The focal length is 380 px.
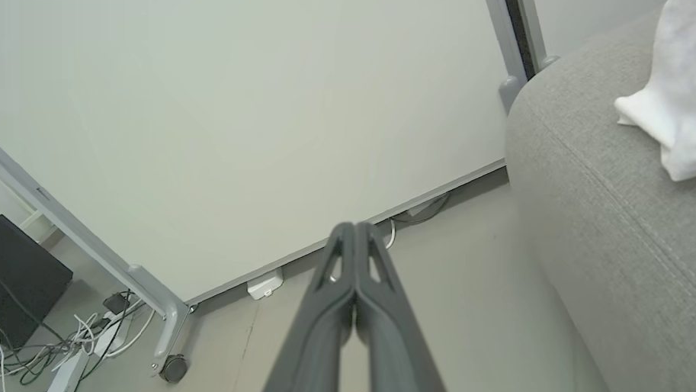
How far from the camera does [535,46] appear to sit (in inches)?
26.23

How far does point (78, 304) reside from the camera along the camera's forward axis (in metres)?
1.719

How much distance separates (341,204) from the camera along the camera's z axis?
835mm

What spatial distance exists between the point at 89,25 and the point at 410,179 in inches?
25.42

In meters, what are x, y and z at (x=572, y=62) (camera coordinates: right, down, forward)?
(0.244, -0.145, 0.402)

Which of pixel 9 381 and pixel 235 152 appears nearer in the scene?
pixel 235 152

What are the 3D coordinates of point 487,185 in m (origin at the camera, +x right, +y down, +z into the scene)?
(0.324, -0.023, 0.863)

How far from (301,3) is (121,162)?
1.589ft

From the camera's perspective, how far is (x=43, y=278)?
6.250ft

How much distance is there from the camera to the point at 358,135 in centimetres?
74.9

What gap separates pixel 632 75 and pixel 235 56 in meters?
0.586

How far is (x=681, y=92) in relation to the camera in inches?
8.88

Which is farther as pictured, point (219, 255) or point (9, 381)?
point (9, 381)

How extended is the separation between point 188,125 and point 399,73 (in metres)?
0.414

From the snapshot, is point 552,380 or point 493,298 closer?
point 552,380

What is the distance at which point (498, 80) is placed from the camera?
69.5 centimetres

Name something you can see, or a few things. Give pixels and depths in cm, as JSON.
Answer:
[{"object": "seat", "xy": [673, 248], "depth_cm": 20.3}]

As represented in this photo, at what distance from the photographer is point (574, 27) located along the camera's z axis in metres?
0.647
